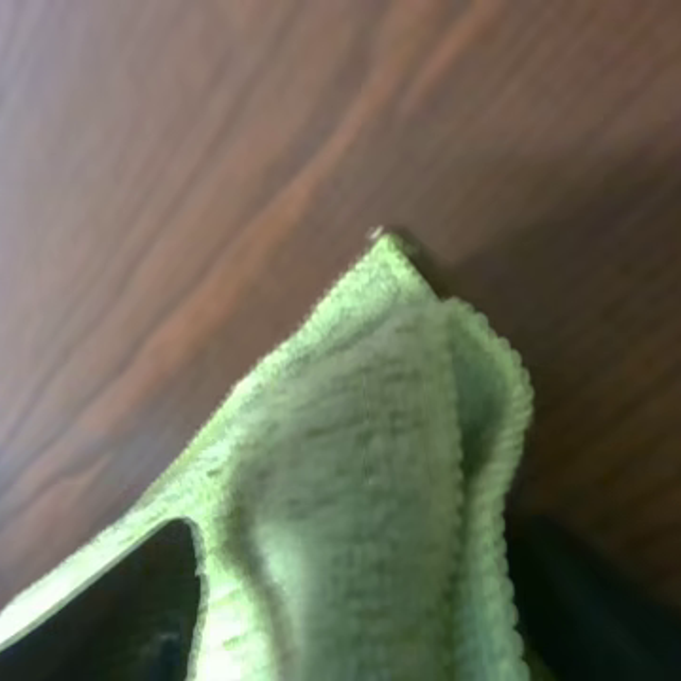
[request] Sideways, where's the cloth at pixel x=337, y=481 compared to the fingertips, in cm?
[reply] Estimate: 0.2 cm to the left.
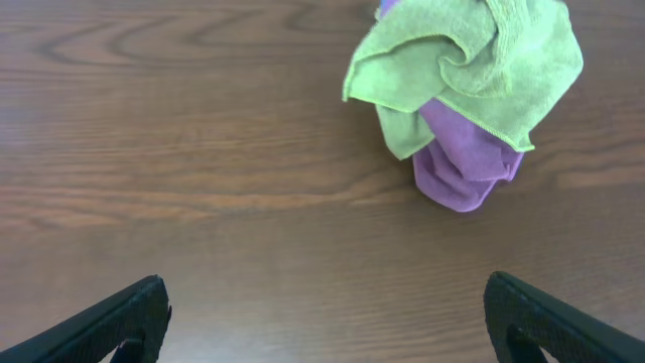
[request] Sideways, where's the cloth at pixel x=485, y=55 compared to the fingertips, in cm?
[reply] Estimate: 14.2 cm to the right.
